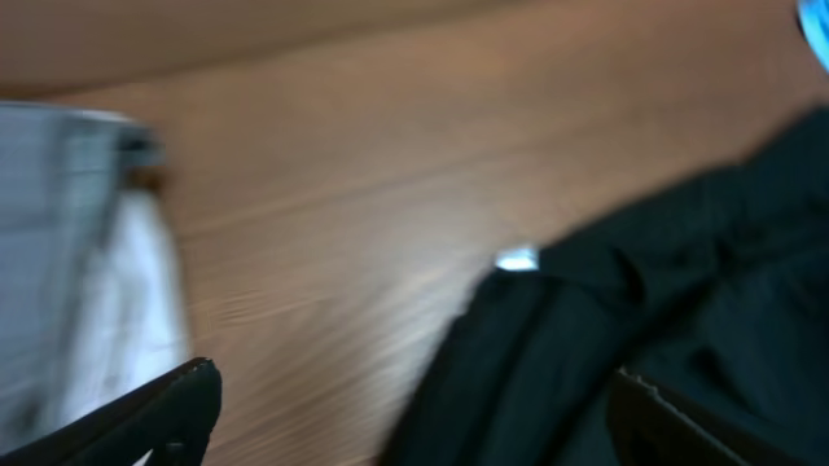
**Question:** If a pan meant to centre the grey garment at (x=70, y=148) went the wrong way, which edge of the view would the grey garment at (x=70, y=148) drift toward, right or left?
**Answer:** left

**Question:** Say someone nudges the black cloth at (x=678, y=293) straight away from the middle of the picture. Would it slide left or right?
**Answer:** right

